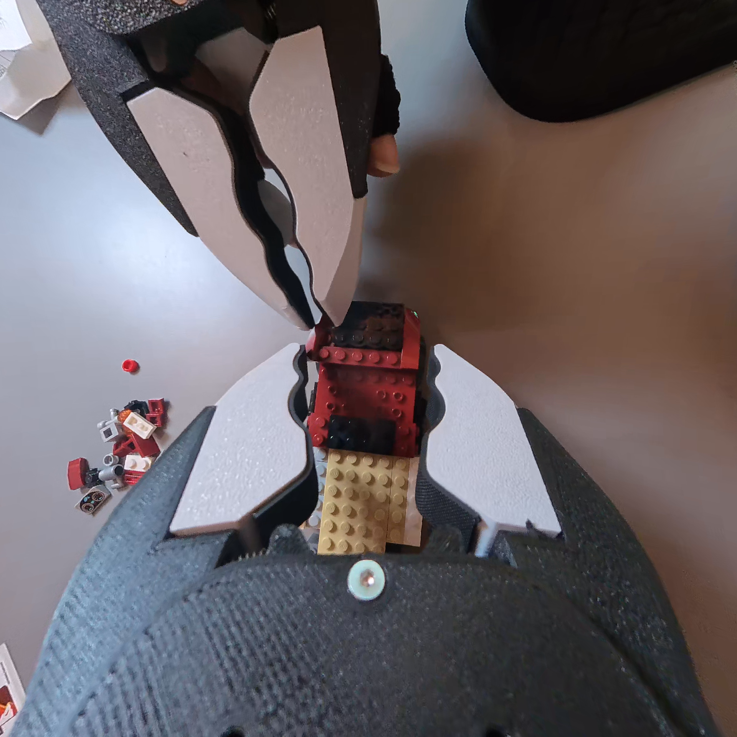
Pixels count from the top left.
depth from camera for the table located at (558, 359)
=> ~6.7 inches.
I'm wondering how far the spot at pixel (718, 580) is from the brick model located at (365, 402).
=> ~7.4 inches.
distance from the table located at (558, 359) to the spot at pixel (528, 107)?
=> ~6.1 inches.
